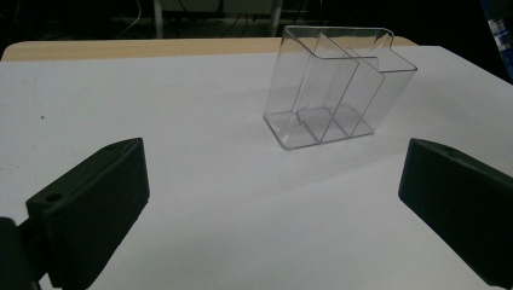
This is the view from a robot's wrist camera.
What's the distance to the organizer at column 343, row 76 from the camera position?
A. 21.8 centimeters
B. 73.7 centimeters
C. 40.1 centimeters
A
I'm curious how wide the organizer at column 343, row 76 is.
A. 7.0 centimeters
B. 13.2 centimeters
B
